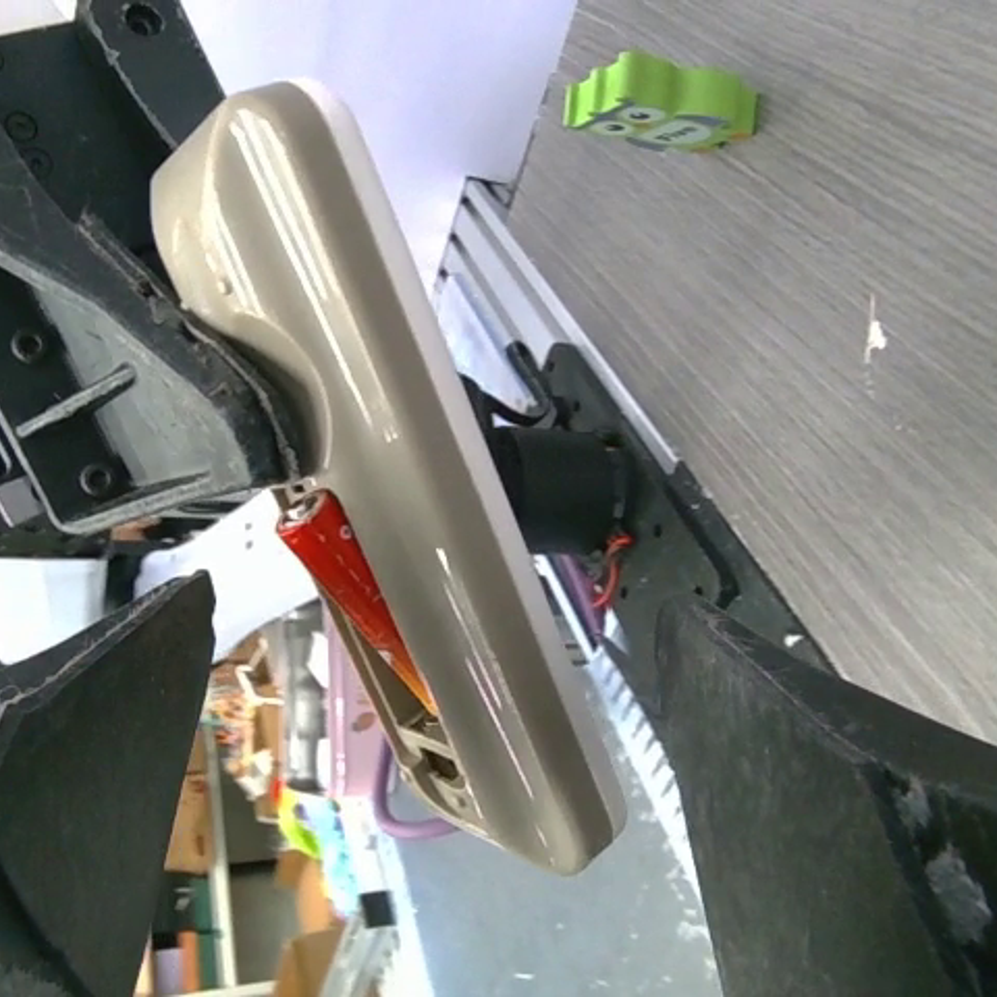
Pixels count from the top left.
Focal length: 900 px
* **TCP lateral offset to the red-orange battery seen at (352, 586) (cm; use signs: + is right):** -1.2
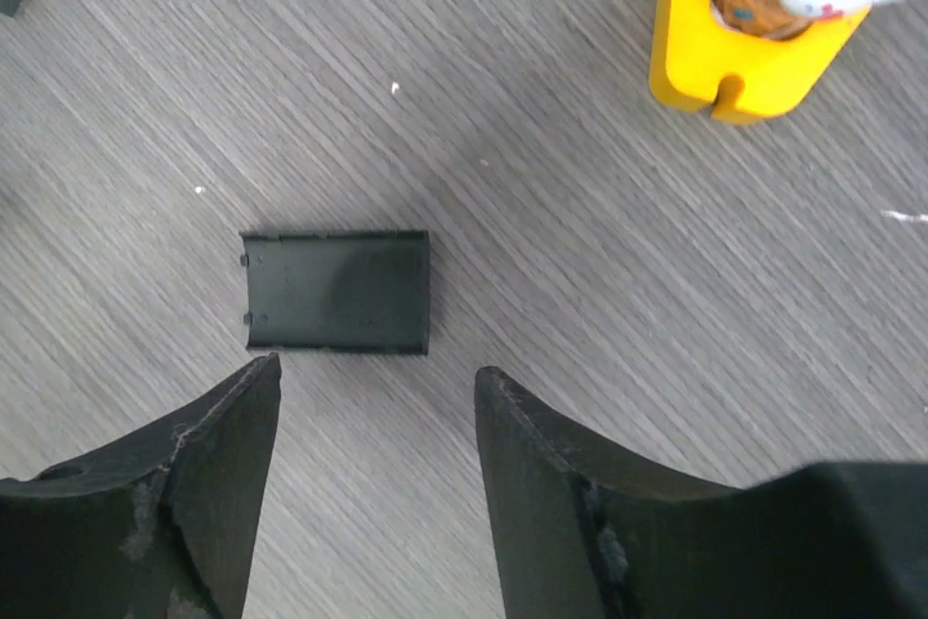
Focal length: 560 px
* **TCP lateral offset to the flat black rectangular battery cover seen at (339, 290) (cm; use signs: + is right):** -1.2
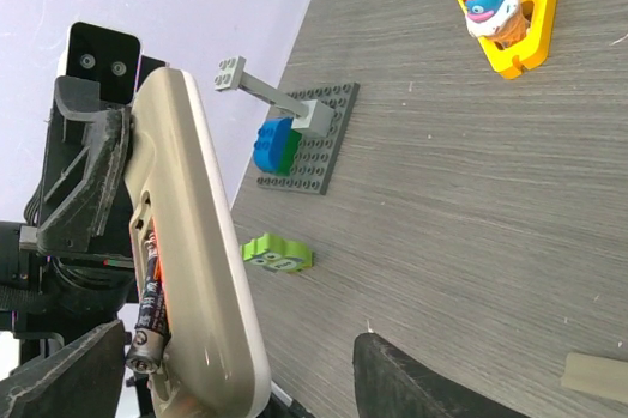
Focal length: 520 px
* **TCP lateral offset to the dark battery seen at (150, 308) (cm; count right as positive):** -2.6
